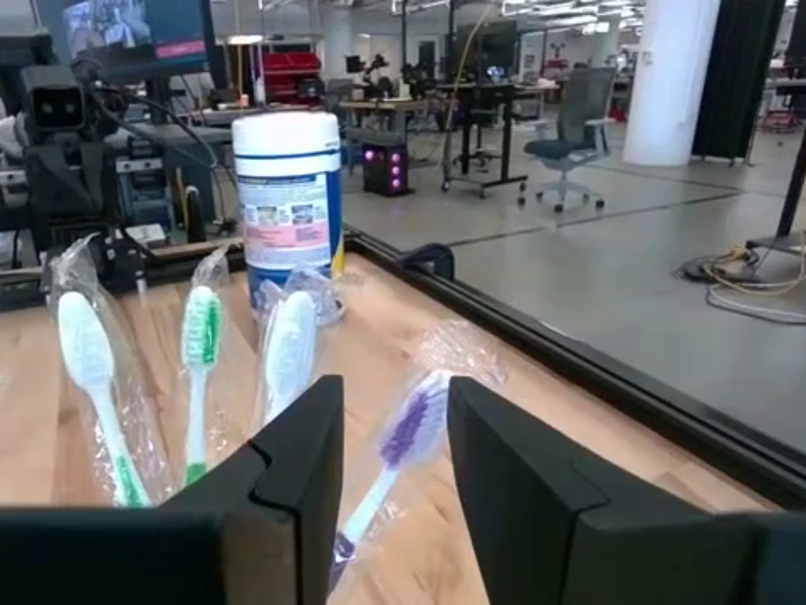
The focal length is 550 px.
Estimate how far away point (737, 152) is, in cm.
555.9
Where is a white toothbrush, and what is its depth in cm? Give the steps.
Pixel: (294, 320)
Opposite edges: (266, 356), (315, 358)
Size in pixels = √((315 − 266)² + (358 − 356)²) = 49 px
Actual size ≈ 1.4 cm
Depth = focal length × actual size / size in pixels = 550 × 1.4 / 49 = 15.7 cm
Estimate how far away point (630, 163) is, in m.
5.987
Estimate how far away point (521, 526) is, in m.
0.071
